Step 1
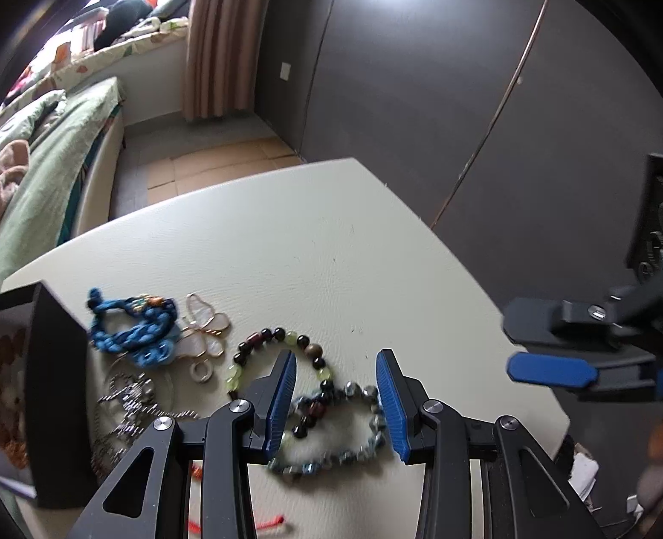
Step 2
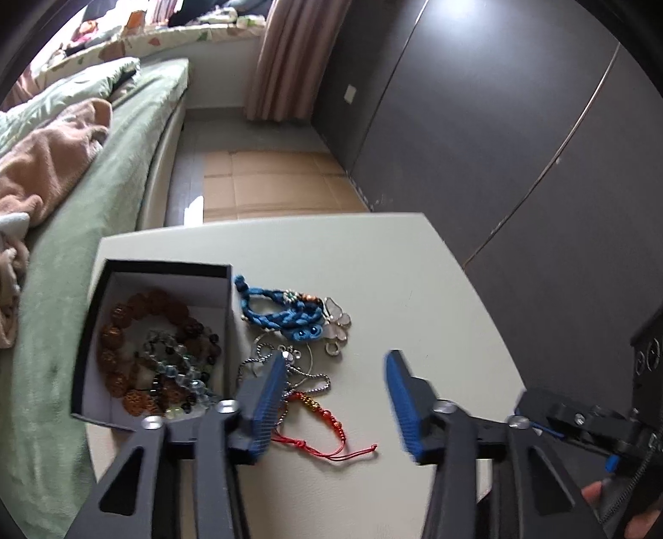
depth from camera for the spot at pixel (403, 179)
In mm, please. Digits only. 909
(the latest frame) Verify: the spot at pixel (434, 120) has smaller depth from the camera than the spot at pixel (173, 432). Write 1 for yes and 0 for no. 0
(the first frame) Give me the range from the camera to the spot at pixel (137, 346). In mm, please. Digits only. 111
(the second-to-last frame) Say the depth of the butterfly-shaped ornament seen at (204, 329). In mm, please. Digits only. 139
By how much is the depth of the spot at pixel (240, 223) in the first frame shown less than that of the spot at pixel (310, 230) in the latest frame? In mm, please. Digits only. 100
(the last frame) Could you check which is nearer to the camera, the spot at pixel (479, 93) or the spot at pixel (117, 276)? spot at pixel (117, 276)
